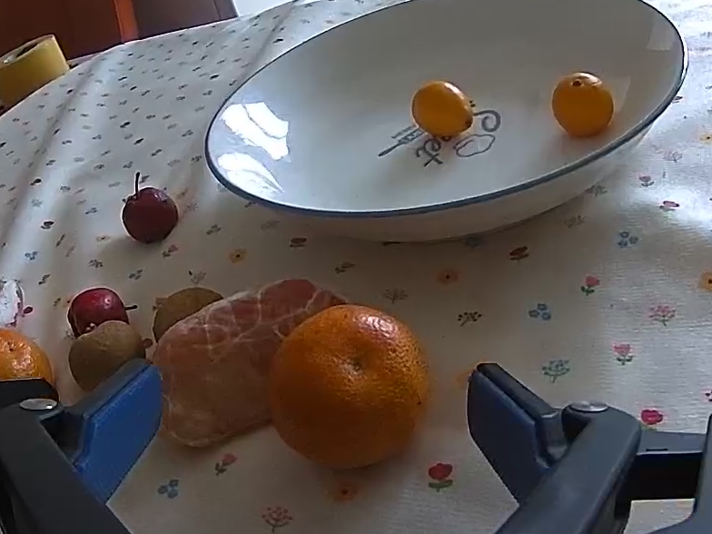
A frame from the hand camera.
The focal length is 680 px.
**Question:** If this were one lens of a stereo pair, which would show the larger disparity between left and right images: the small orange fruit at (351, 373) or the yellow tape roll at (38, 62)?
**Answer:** The small orange fruit

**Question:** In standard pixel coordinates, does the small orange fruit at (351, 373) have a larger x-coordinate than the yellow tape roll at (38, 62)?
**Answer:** Yes

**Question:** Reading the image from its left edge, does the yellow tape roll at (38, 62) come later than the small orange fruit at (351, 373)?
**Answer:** No

